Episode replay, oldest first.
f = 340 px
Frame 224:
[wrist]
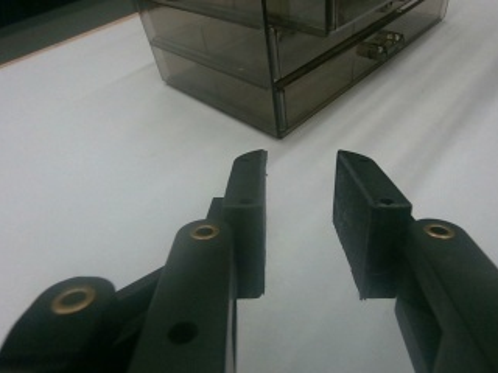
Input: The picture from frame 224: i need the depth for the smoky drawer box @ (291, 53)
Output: 183 mm
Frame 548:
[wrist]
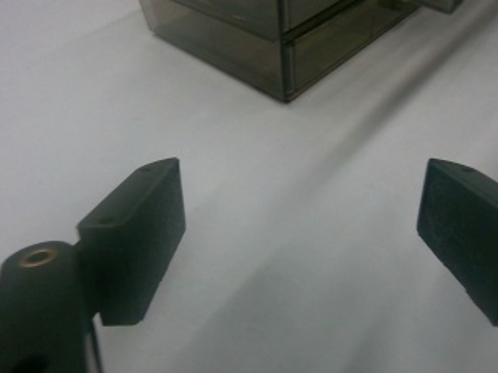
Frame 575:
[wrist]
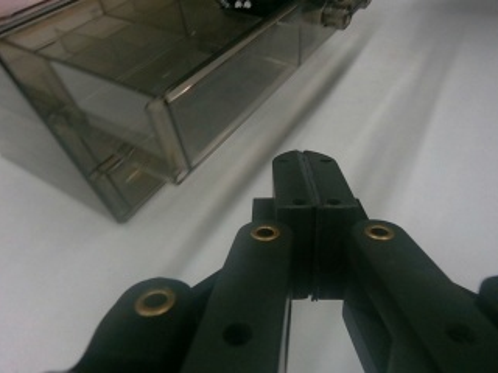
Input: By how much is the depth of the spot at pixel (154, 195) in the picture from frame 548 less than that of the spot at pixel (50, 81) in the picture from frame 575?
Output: 49 mm
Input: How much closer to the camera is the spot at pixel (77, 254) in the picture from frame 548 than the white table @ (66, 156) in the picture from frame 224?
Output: 165 mm
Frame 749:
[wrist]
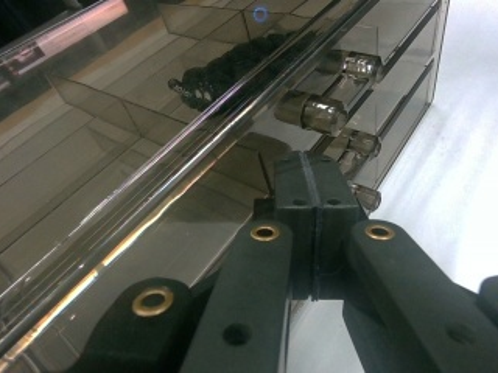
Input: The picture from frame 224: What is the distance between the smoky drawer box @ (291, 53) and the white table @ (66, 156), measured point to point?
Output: 161 mm
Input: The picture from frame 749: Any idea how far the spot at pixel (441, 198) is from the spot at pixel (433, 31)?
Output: 86 mm
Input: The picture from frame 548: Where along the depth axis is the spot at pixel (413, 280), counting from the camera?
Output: 112 mm
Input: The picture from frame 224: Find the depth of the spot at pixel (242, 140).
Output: 218 mm
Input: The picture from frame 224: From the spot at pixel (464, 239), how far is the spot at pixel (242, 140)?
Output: 165 mm
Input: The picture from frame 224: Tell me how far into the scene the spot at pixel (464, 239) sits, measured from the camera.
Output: 65 mm
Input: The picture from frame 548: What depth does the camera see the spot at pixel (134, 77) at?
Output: 217 mm
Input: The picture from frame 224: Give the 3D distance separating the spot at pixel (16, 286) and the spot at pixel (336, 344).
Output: 144 mm
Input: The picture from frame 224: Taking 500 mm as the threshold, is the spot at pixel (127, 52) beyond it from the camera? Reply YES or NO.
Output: NO
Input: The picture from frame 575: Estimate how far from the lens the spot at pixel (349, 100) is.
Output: 237 mm
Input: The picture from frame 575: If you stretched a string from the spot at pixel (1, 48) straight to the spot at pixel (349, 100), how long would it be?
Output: 196 mm
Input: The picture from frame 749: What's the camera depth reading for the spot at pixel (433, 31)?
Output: 164 mm
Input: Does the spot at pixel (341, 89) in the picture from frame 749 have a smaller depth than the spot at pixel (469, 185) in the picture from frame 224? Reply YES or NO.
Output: YES
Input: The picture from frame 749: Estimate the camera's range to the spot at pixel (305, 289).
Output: 82 mm
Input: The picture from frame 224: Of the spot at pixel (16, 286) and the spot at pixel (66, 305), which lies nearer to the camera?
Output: The spot at pixel (66, 305)
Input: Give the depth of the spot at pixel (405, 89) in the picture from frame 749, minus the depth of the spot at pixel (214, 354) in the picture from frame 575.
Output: 115 mm
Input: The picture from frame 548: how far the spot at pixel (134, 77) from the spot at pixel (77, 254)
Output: 175 mm
